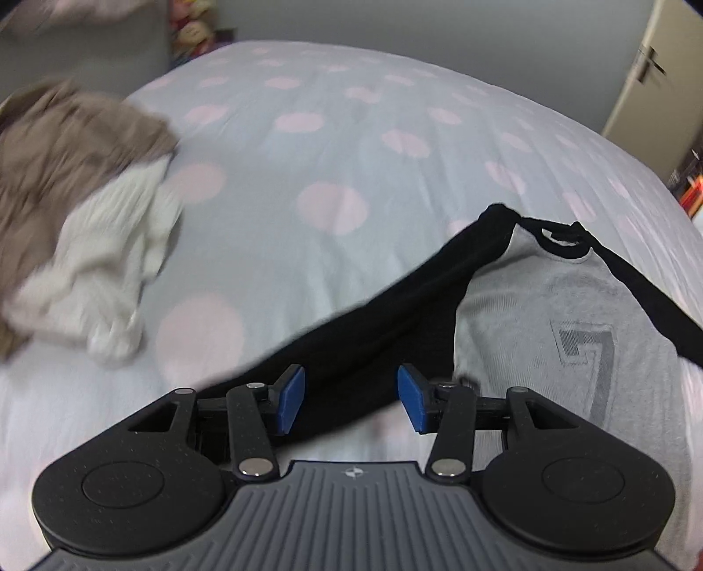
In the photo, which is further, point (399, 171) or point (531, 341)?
point (399, 171)

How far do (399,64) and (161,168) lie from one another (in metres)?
0.751

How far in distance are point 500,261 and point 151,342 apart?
0.308m

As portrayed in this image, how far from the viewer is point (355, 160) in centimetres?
36.7

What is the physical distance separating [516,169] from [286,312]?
0.425 metres

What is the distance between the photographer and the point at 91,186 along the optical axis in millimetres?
195

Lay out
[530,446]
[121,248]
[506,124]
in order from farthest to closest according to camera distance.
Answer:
1. [506,124]
2. [121,248]
3. [530,446]

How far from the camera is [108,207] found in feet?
0.618

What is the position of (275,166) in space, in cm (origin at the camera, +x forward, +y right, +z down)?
(34.1, -8.9, -14.3)

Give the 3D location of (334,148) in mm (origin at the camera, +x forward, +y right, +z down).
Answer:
(378, -25, -180)

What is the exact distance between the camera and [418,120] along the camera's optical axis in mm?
480

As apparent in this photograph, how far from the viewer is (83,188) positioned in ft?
0.628

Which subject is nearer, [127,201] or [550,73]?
[127,201]

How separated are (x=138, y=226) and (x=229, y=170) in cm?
14.4

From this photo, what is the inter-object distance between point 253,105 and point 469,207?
0.365 m

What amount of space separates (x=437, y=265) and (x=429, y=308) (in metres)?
0.046

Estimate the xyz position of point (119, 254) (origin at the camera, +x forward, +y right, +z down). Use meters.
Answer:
(0.195, -0.173, -0.029)

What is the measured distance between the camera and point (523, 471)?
0.053m

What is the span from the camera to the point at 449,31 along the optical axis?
48.26 inches

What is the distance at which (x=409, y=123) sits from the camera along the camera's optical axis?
46.3 cm

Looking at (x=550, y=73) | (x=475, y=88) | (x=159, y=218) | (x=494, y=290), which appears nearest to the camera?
(x=159, y=218)

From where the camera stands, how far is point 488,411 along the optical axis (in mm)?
88

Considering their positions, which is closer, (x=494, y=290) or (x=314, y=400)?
(x=314, y=400)
